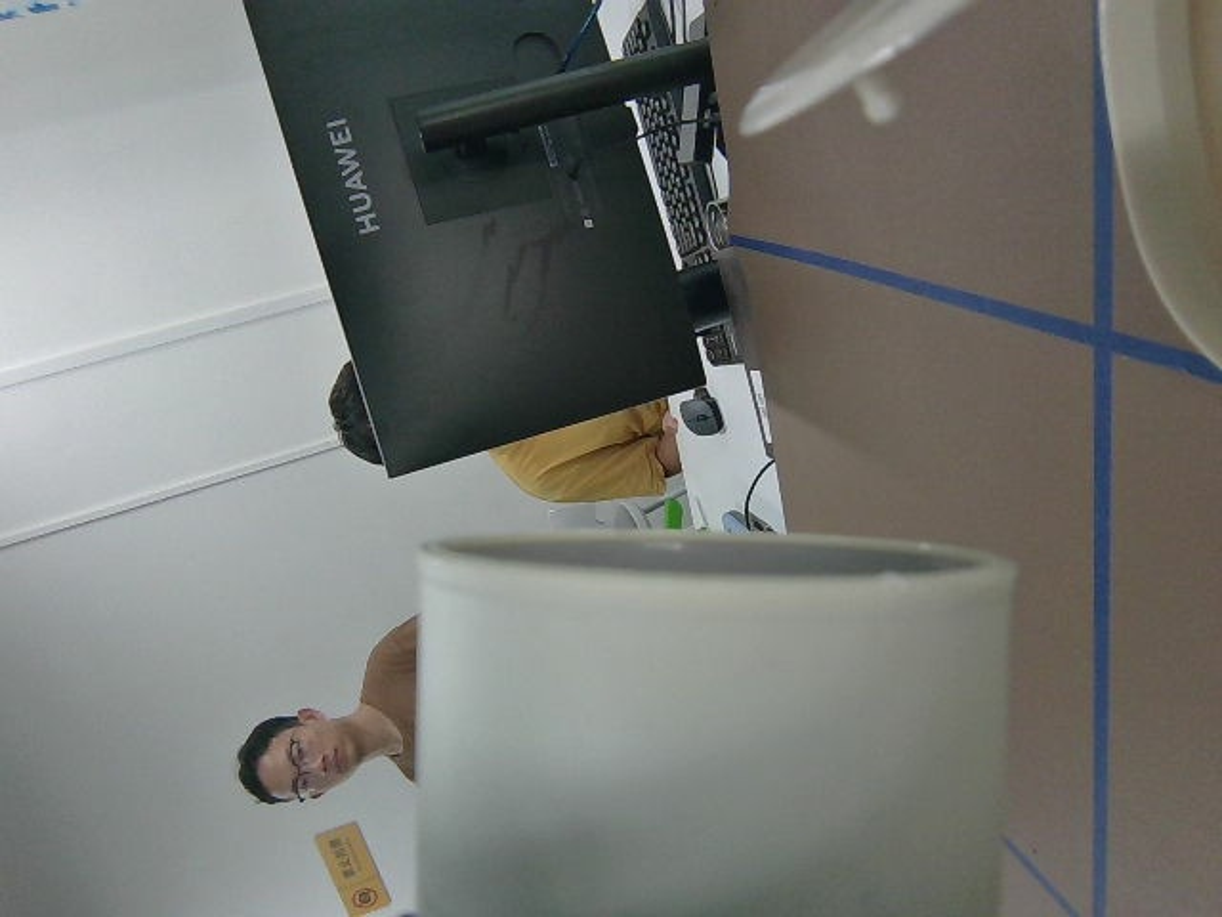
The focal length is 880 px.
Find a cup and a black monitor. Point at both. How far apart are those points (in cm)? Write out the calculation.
Cup: at (707, 725), depth: about 11.6 cm
Black monitor: at (503, 277), depth: about 81.5 cm
Offset across the image: about 23.0 cm
Depth offset = 81.5 - 11.6 = 69.9 cm
Distance = sqrt(offset across the image^2 + depth offset^2) = sqrt(23.0^2 + 69.9^2) = 73.6 cm
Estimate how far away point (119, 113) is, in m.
2.29
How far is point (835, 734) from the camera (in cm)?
12.3
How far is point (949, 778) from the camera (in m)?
0.16
